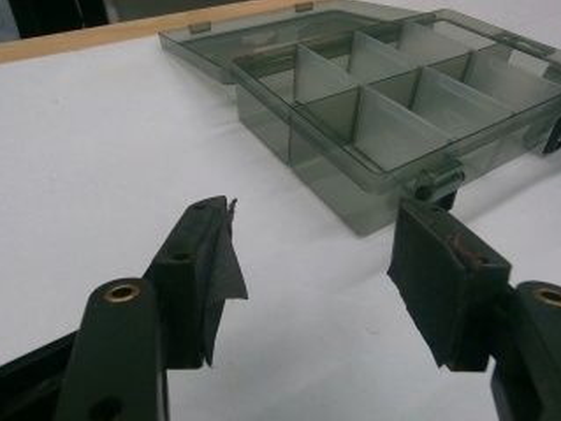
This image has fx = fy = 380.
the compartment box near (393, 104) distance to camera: 20 centimeters
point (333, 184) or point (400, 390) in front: point (400, 390)
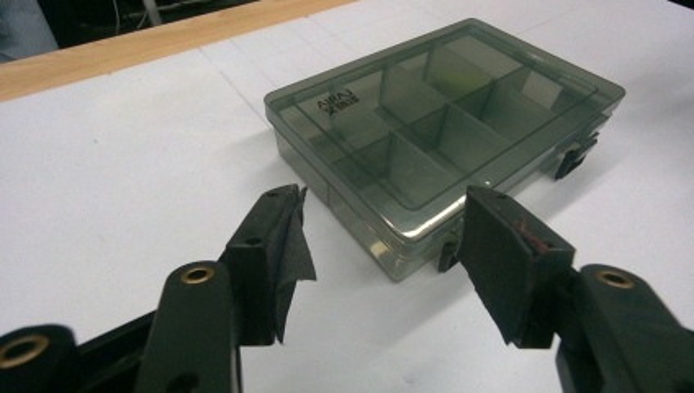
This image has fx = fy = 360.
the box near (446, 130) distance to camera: 24 centimeters
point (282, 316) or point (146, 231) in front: point (282, 316)
